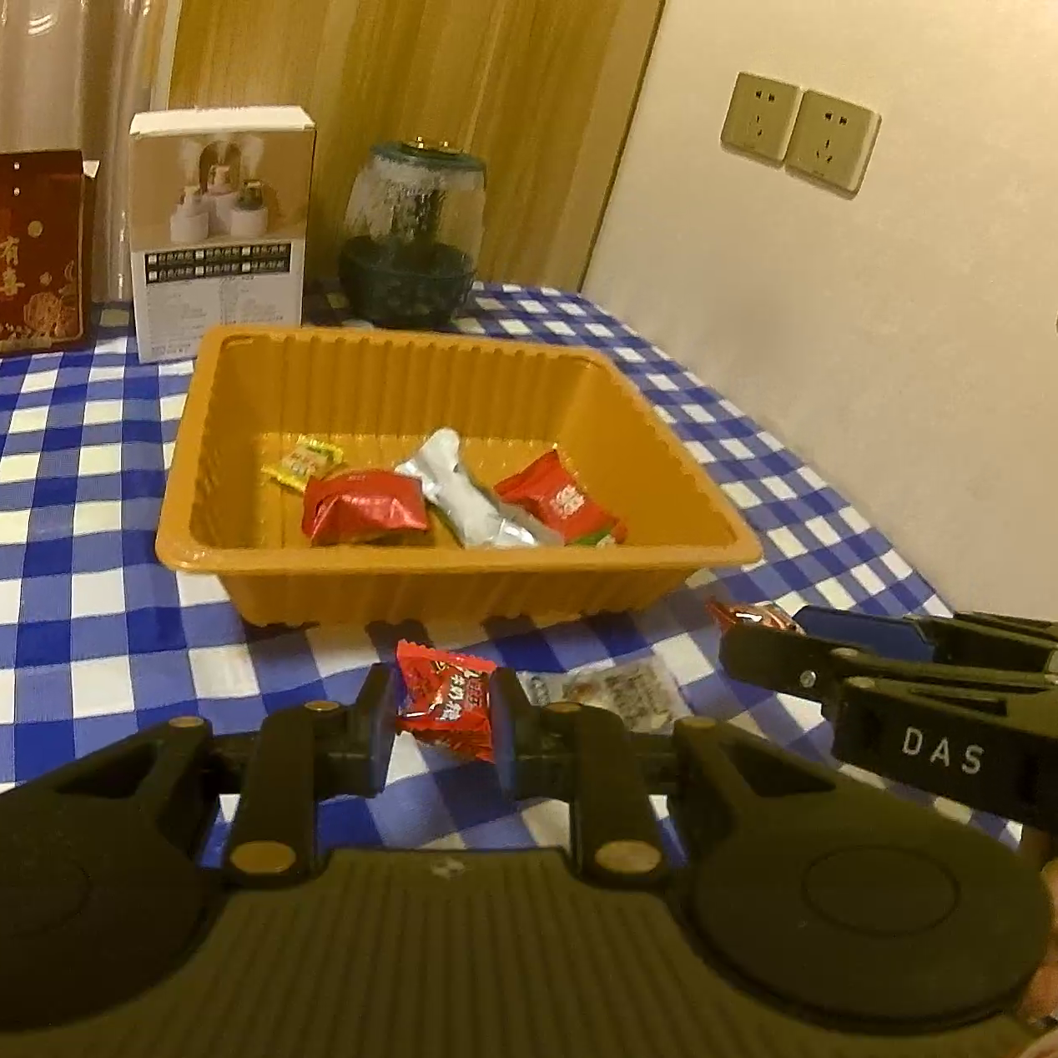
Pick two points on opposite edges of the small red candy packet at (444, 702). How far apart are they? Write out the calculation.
Physical size: about 2.5 cm
Opposite edges: (444, 746), (446, 651)
Size in the image = sqrt((446 - 444)^2 + (746 - 651)^2) = 95 px
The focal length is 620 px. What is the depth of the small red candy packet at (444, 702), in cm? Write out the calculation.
Depth = focal length * physical size / size in the image = 620 * 2.5 / 95 = 16.3 cm
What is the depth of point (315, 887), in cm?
5.6
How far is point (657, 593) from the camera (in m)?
0.311
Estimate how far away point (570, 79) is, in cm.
54.3
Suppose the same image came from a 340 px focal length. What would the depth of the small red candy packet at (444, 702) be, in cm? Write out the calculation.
Depth = focal length * physical size / size in the image = 340 * 2.5 / 95 = 8.9 cm
